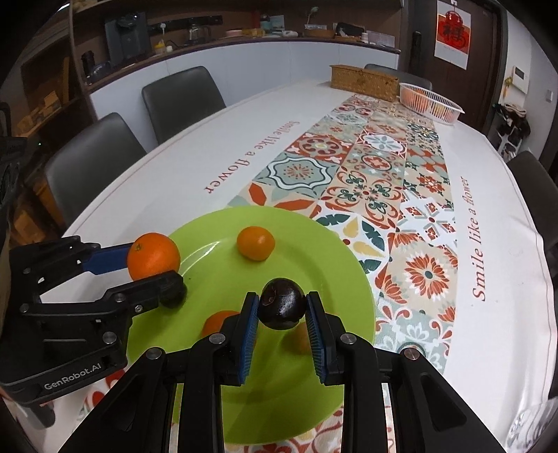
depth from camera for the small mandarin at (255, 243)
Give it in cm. 18.8 centimeters
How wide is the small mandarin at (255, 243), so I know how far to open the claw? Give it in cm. 3.5 centimeters
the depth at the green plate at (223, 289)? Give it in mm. 188 millimeters
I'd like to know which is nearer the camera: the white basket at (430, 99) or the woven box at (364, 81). the white basket
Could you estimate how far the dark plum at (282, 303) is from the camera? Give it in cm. 10.7 centimeters
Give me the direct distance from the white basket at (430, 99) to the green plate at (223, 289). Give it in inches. 30.3 inches
